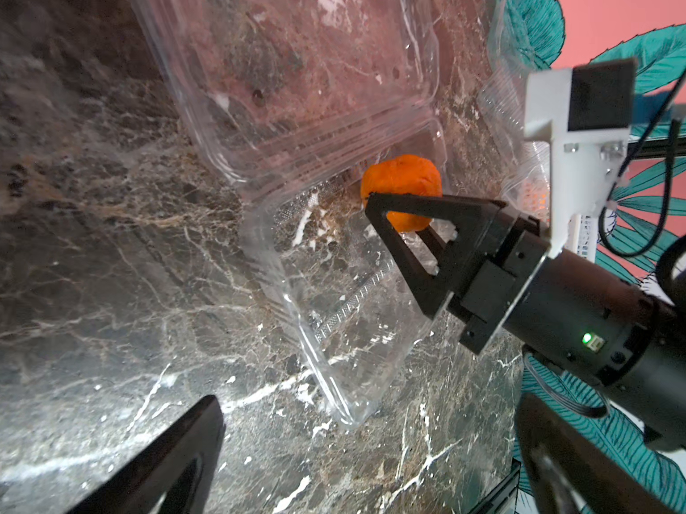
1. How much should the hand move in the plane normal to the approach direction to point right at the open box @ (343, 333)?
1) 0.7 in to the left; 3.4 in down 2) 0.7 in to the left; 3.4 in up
1) 0.7 in to the left; 3.4 in down
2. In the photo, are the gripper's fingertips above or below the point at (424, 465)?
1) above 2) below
1) above
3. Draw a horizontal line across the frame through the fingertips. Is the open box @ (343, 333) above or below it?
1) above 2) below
1) above
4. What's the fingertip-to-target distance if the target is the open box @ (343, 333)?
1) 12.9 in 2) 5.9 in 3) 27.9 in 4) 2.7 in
2) 5.9 in
